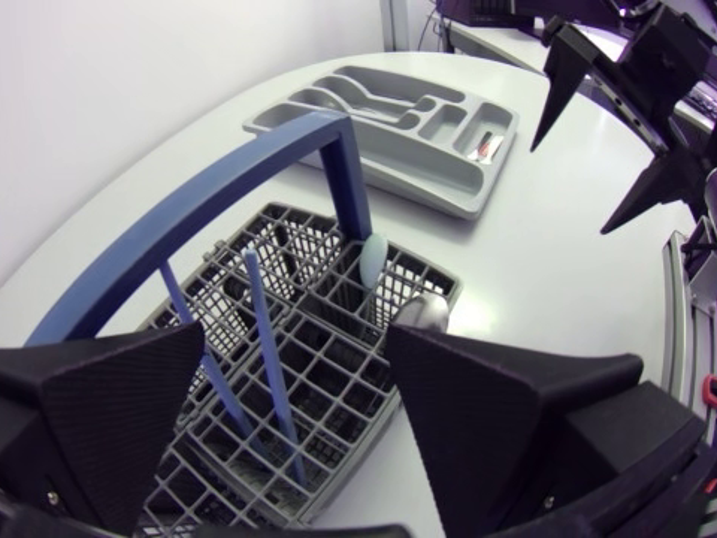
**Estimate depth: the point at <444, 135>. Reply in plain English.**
Roughly 18.8 in from the viewpoint.

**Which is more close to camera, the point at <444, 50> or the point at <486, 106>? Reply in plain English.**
The point at <486, 106> is closer.

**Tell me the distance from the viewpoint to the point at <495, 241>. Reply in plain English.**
Maybe 14.1 in.

